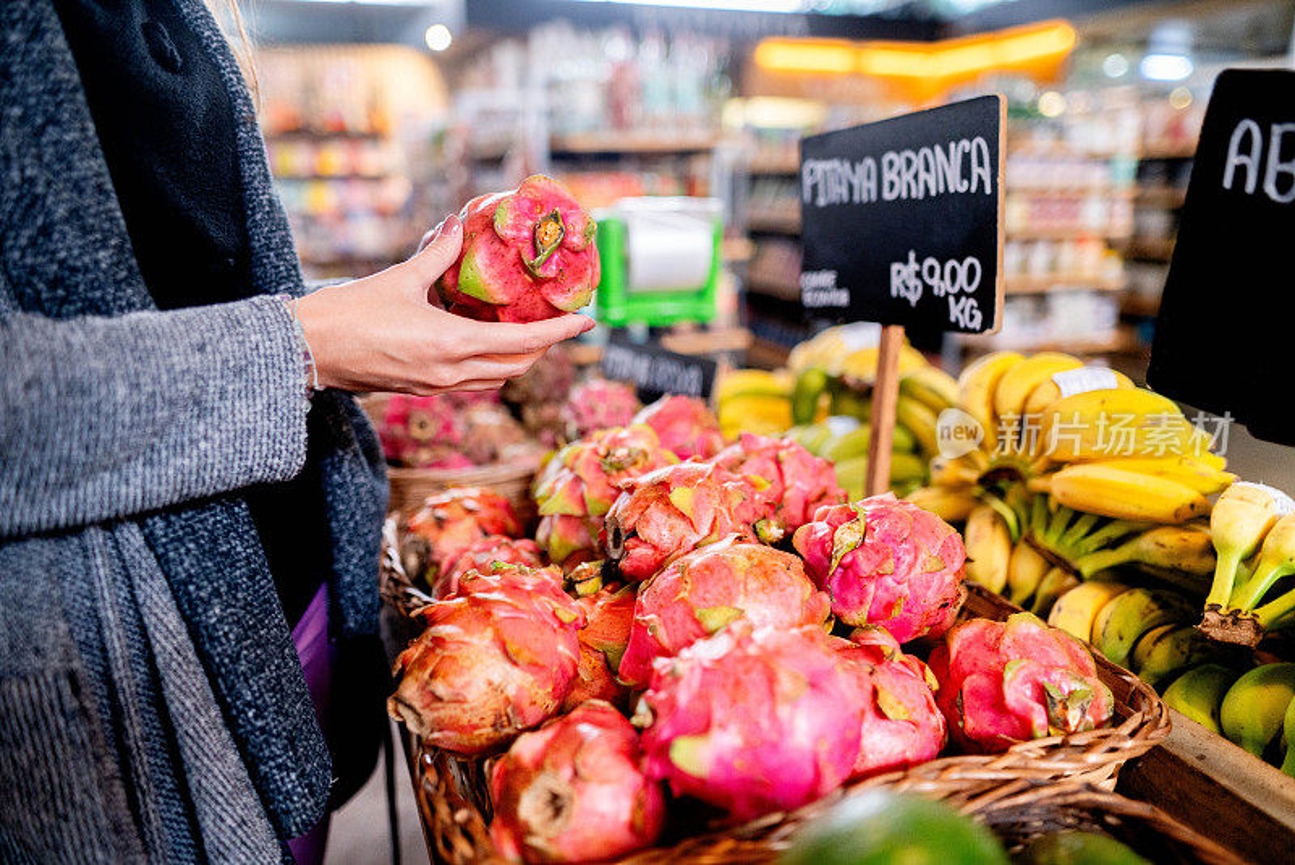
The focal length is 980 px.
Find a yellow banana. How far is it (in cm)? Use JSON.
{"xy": [1122, 494], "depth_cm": 69.5}
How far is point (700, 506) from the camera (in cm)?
60.0
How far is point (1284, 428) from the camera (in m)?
0.578
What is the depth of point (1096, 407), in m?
0.741
